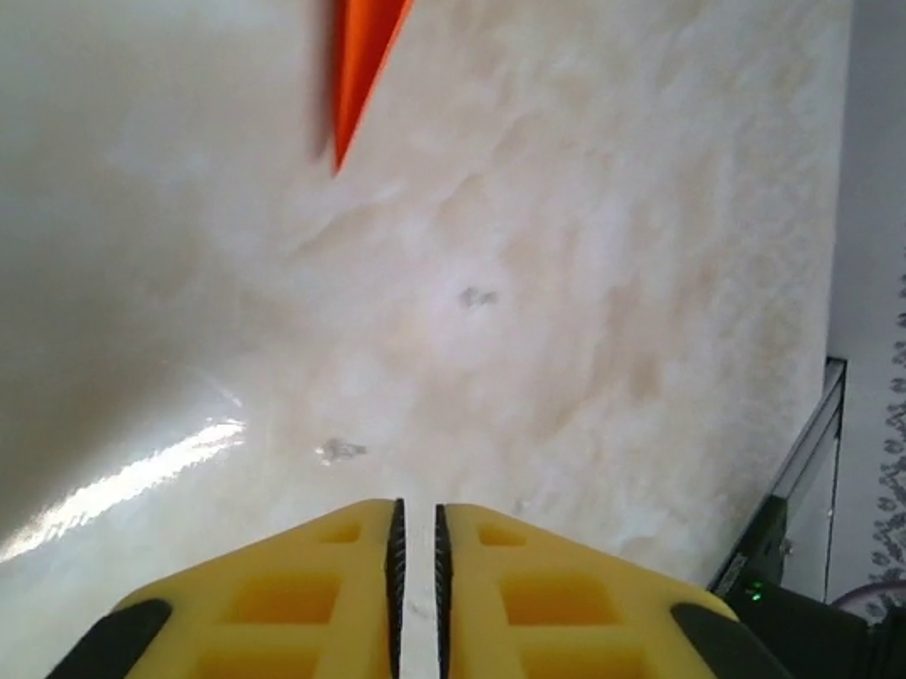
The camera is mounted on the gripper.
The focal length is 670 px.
- How far off is the orange plane near (379, 0) from the fingertips in each gripper direction (mm)? Digits only. Positive means right and up and forward.
= [-8, 67, 67]
